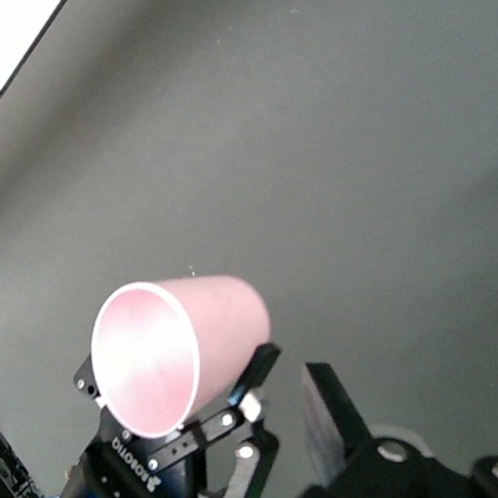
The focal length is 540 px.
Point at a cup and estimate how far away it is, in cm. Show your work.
Location: (174, 345)
Opposite edges: (101, 397), (244, 282)
Apparent size = √((244 − 101)² + (397 − 282)²) = 184 px
True size ≈ 11.8 cm
Distance = focal length × true size / apparent size = 540 × 11.8 / 184 = 34.6 cm
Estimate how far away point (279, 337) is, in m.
0.75
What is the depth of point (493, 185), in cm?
55.1
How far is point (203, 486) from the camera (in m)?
0.35
